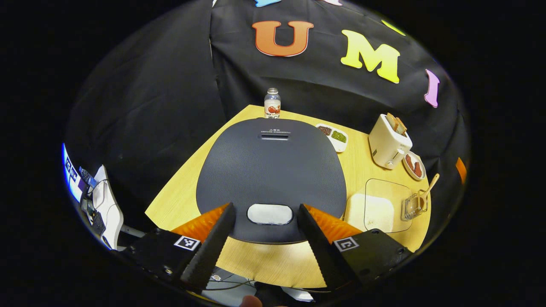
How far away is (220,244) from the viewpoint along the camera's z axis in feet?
0.288

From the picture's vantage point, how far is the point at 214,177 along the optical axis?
0.575ft

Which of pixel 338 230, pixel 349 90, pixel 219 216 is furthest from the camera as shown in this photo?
pixel 349 90

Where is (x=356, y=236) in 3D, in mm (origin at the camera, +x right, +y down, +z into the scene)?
(61, 66, 66)

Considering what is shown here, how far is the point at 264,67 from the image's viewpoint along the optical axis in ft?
1.942

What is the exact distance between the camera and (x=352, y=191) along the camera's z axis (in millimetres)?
350

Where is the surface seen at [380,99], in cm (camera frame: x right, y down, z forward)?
(58.3, -34.1, 49.4)

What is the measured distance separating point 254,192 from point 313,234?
0.301 ft

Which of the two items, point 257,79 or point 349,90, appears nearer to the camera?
point 349,90

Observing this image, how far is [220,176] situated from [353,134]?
619 mm

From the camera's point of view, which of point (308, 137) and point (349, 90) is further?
point (349, 90)

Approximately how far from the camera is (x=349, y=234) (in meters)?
0.077

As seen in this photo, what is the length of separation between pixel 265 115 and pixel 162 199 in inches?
19.94

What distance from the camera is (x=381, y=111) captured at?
534mm

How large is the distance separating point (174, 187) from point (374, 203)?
23.54 inches

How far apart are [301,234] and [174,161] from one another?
855 mm

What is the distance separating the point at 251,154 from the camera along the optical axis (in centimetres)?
20.3

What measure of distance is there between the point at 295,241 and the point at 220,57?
0.943 metres

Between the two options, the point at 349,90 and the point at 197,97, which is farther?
the point at 197,97

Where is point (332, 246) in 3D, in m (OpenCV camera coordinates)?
(0.041, 0.070, 0.065)

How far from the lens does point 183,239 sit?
0.062 metres

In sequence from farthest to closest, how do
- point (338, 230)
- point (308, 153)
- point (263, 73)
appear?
point (263, 73)
point (308, 153)
point (338, 230)

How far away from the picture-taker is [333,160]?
193 mm
